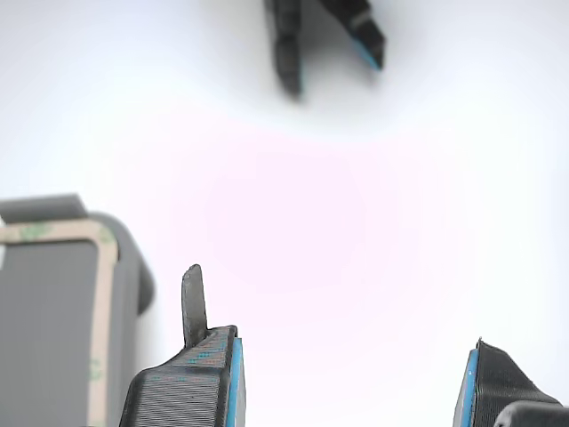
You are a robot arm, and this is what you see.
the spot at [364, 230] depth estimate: 15.1 inches
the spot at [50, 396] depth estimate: 11.0 inches
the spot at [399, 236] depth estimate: 15.0 inches
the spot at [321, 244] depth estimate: 15.0 inches
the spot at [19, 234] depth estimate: 12.3 inches
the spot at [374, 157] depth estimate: 16.2 inches
